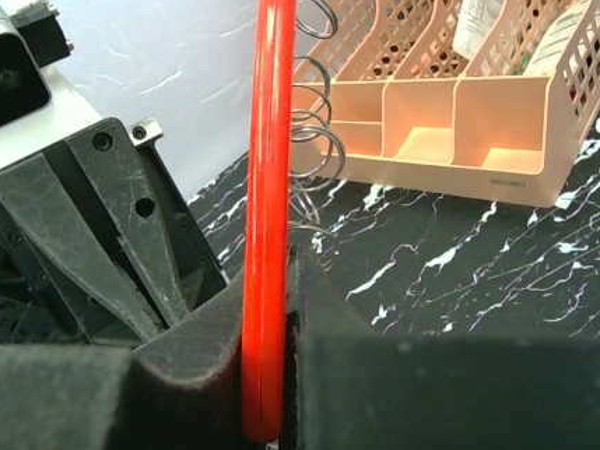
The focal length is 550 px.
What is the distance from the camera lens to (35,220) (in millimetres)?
205

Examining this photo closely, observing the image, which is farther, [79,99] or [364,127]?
[364,127]

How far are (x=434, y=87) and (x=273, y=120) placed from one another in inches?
17.72

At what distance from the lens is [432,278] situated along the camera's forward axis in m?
0.468

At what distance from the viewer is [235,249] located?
0.643 m

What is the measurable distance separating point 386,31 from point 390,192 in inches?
8.13

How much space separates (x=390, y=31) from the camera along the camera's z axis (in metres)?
0.642

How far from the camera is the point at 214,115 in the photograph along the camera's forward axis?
770 millimetres

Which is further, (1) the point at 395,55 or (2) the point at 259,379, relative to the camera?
(1) the point at 395,55

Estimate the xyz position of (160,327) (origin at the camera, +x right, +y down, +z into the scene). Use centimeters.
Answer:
(-4.6, 3.4, 18.6)

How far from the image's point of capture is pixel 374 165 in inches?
21.88

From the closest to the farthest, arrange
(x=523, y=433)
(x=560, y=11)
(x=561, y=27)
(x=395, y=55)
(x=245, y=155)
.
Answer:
1. (x=523, y=433)
2. (x=561, y=27)
3. (x=560, y=11)
4. (x=395, y=55)
5. (x=245, y=155)

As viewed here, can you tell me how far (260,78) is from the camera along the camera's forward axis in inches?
3.38

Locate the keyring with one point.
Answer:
(270, 119)

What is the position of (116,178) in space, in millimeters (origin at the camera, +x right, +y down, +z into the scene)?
(-71, -18, 215)

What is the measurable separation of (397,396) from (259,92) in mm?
61

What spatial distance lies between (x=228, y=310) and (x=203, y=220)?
63.5 cm

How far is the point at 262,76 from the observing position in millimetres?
86
